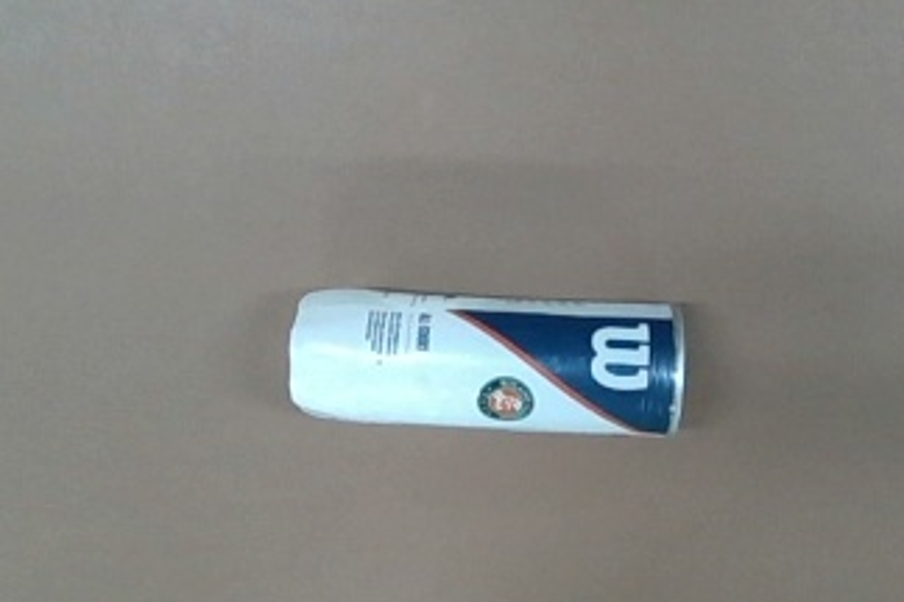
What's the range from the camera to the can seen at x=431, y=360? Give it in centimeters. 57.4 cm
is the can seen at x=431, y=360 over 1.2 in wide yes
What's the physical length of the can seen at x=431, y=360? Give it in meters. 0.210 m
